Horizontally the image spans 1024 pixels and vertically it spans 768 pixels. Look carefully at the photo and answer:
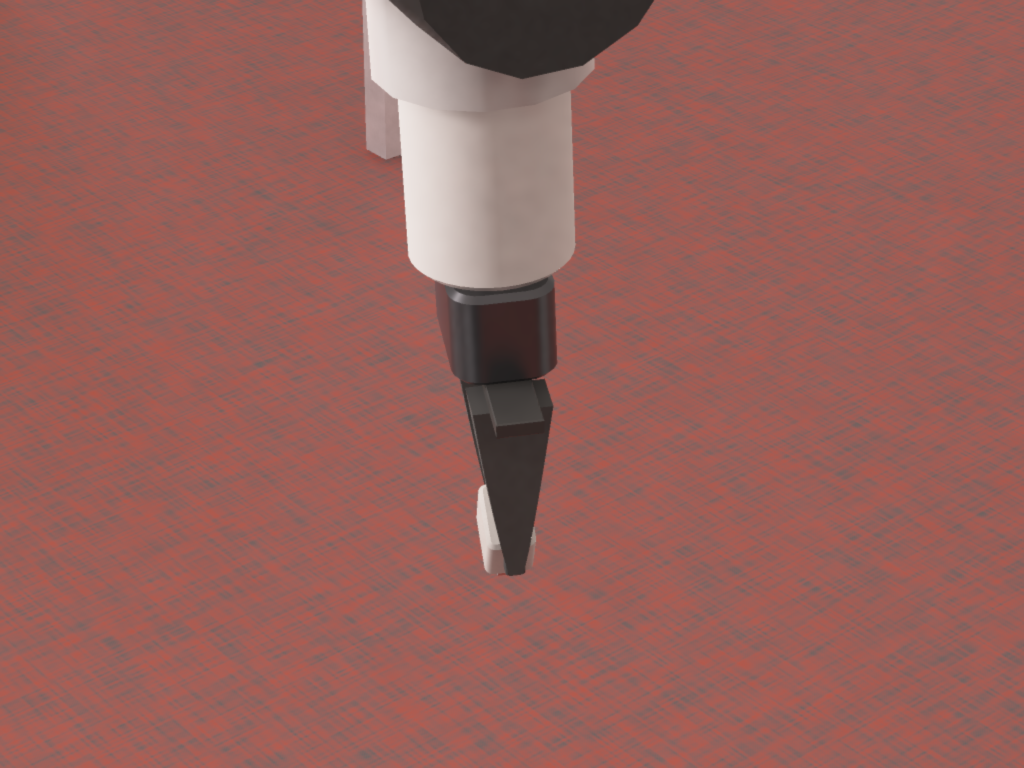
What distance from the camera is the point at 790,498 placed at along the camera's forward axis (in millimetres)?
2710

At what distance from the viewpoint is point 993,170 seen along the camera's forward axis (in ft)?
11.152

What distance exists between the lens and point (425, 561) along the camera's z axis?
2606 mm

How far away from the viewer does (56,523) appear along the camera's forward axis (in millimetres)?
2664

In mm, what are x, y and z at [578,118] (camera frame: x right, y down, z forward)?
(91, -364, 3537)

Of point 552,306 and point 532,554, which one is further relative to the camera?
point 532,554

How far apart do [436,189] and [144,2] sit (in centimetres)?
306.9

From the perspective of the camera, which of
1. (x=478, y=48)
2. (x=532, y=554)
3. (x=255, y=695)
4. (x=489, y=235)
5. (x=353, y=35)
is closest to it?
(x=478, y=48)

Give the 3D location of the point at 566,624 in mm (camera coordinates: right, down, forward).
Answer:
(53, 235, 2513)

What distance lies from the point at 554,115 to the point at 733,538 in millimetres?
1767

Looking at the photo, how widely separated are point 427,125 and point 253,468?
187.9 centimetres

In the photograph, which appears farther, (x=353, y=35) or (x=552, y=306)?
(x=353, y=35)

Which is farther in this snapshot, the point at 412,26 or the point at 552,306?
the point at 552,306

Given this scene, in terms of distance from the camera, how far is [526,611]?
253.2cm

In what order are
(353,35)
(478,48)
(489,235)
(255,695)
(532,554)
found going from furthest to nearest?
(353,35) → (255,695) → (532,554) → (489,235) → (478,48)

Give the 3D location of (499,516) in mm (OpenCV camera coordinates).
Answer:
(-5, 50, 980)

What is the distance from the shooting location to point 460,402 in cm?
287.8

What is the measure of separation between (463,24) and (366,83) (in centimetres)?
257.2

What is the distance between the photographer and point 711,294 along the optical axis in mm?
3099

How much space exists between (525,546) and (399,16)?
0.737 feet

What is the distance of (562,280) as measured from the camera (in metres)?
3.129

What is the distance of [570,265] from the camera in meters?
3.163

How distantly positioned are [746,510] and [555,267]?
5.824ft
